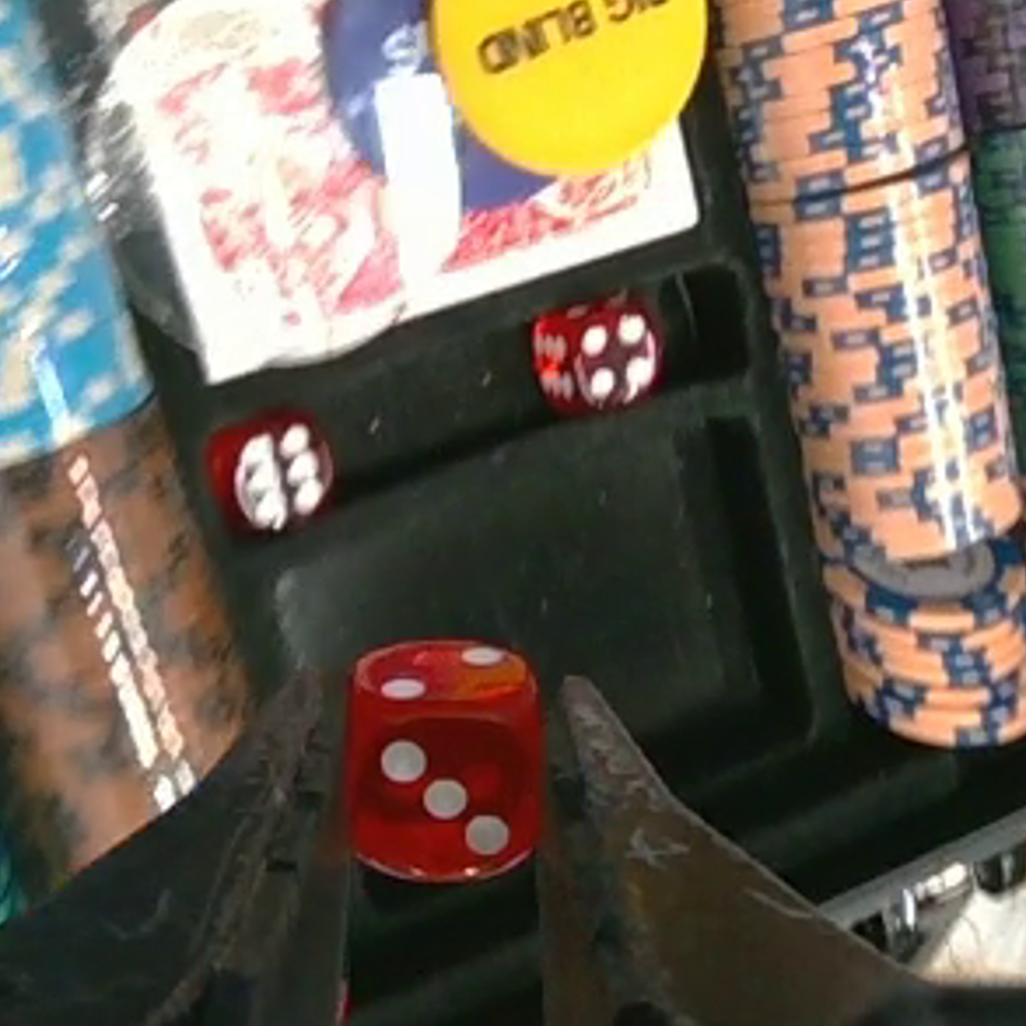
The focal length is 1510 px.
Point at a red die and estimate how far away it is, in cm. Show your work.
Pixel: (439, 726)
Edges: (444, 642), (444, 880)
Apparent size = 880 - 642 = 238 px
Real size ~ 2.1 cm
Distance from the camera = focal length * real size / apparent size = 1510 * 2.1 / 238 = 13.3 cm
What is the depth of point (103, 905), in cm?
8.8
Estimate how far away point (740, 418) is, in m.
0.28
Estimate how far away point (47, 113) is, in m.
0.21
